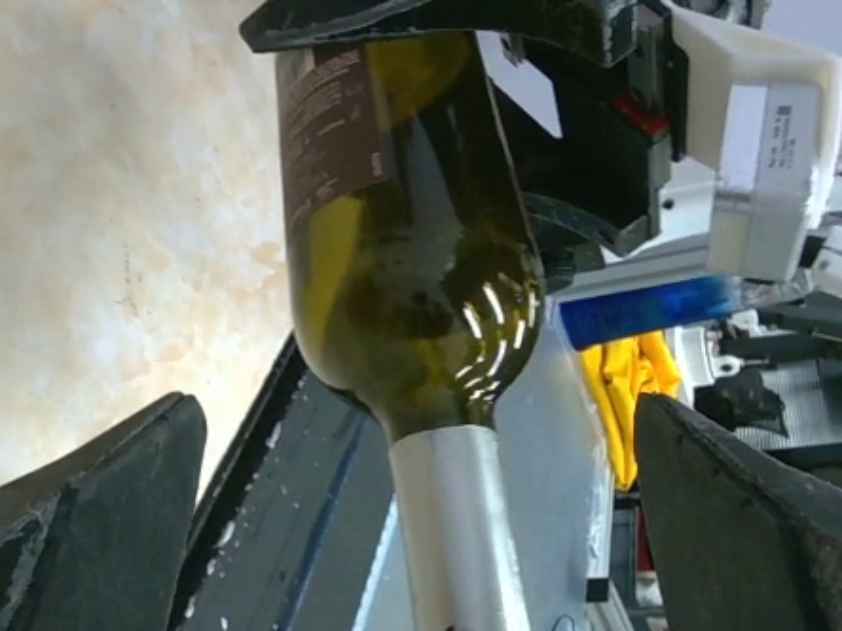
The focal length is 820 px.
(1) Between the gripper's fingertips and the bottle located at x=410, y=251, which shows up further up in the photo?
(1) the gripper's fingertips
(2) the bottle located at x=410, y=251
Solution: 2
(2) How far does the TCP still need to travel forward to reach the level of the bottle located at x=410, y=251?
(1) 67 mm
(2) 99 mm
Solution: 1
